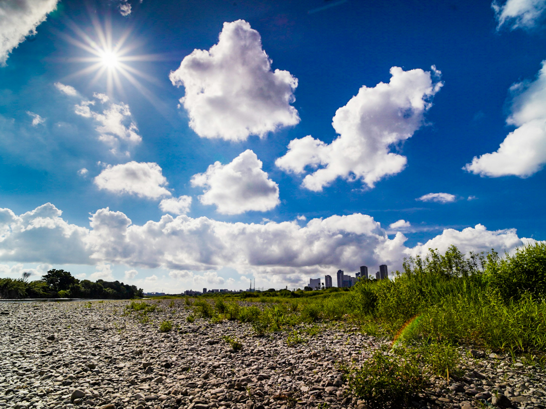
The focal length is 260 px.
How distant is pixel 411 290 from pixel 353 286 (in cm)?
444

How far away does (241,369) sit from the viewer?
24.0 ft

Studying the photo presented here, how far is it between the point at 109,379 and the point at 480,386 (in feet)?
29.4

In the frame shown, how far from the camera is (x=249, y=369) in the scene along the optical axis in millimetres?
7231

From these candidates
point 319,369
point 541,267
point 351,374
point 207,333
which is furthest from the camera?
point 207,333

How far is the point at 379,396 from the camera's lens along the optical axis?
15.8ft

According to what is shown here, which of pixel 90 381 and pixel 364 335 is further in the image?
pixel 364 335

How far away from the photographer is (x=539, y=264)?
8.47 m

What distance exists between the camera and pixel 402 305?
423 inches

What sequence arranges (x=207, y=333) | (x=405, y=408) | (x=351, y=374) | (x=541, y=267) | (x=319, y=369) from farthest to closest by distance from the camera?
(x=207, y=333) → (x=541, y=267) → (x=319, y=369) → (x=351, y=374) → (x=405, y=408)

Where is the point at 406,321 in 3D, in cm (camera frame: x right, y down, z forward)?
(513, 455, 988)

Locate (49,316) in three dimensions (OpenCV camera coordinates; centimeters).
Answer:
(-1741, 879, 1953)

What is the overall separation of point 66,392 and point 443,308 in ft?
38.2

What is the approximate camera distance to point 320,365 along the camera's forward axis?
6976 mm

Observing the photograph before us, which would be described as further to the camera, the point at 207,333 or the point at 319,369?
the point at 207,333

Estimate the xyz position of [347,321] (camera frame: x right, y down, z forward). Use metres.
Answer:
(3.86, 6.12, 13.27)

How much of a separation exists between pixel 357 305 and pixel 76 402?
12.5m

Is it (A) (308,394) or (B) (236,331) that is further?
(B) (236,331)

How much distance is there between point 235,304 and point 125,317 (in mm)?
8492

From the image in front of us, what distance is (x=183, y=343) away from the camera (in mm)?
10746

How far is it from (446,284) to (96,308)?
3259 centimetres

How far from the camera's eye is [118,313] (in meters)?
21.5

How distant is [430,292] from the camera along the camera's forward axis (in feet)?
40.1
